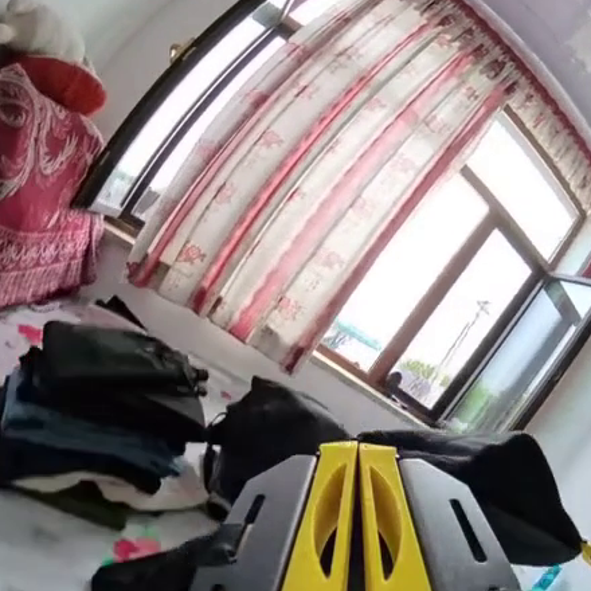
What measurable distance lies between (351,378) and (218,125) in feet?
5.01

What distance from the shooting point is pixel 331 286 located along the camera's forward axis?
201.1cm

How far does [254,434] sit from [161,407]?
0.25m

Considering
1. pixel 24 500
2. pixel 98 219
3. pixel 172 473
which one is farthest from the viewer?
pixel 98 219

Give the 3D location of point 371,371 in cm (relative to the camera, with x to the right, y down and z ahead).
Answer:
(47.7, 46.8, 235.0)

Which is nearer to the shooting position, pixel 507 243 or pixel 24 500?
pixel 24 500

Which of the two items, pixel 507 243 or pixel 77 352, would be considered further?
pixel 507 243

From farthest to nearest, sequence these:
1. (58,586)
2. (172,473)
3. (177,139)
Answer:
(177,139) > (172,473) > (58,586)

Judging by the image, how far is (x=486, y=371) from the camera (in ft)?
7.76

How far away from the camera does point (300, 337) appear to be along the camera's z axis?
1.99 meters

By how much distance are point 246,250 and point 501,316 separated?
1.76 m

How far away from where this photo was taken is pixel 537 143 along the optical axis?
218.8 cm

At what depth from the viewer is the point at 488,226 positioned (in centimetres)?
235.9

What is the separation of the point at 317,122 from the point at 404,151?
1.610ft

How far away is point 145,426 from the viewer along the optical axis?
65.0 centimetres

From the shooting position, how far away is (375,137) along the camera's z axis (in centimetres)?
194.9

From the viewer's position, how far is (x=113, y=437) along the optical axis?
63.5cm

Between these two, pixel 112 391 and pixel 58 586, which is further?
pixel 112 391

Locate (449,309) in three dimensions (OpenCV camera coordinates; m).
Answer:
(0.987, 0.052, 2.382)

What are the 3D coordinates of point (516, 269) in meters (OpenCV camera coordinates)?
(1.501, -0.279, 2.433)

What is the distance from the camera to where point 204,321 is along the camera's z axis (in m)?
1.86

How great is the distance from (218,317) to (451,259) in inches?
57.65

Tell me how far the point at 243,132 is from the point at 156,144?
0.57m
